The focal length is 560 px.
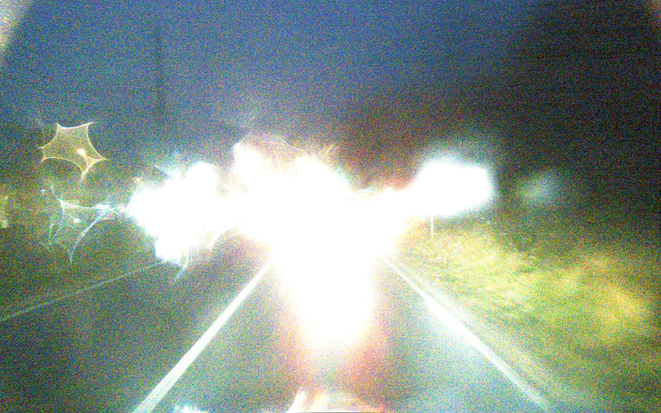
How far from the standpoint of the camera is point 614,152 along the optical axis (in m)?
11.5

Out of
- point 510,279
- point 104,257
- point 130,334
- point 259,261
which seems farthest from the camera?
point 104,257

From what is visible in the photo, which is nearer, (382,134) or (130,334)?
(130,334)

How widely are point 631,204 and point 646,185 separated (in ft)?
1.56

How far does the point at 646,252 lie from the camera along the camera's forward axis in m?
7.58

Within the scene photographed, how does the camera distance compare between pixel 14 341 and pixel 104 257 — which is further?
pixel 104 257

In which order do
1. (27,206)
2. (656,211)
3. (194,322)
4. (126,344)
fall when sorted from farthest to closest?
(27,206) → (656,211) → (194,322) → (126,344)

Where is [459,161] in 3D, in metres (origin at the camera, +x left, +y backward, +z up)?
(-3.87, -17.43, 1.24)

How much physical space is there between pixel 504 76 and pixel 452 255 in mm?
6340

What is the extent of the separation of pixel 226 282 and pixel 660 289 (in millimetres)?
7589

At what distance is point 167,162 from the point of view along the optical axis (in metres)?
33.8

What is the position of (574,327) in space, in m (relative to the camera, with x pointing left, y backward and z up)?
(-2.74, -6.38, -1.36)

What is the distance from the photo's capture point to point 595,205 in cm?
1272

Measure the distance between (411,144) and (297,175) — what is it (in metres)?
5.04

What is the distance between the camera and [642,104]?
10681 mm

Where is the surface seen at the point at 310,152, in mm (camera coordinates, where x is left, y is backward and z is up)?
(625, -13745, 1193)

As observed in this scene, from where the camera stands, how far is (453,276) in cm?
1106

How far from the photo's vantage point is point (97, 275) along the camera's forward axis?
38.6 feet

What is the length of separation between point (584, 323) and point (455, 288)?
2.99 meters

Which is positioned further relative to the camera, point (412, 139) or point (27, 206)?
point (27, 206)

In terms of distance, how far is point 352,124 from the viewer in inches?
545

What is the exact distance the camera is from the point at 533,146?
651 inches

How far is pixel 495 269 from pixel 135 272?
26.8 feet
